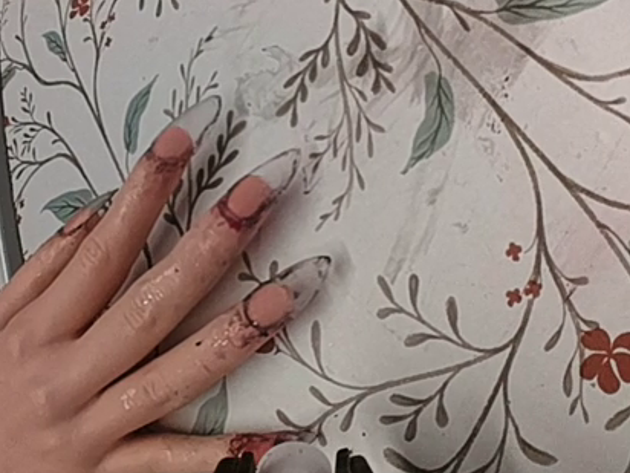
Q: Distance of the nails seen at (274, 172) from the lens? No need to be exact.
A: 134 millimetres
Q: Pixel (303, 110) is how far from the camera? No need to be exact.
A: 143 millimetres
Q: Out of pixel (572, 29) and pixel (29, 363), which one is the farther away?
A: pixel (29, 363)
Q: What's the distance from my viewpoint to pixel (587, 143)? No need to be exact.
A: 109 millimetres
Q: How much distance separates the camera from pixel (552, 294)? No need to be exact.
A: 111 millimetres
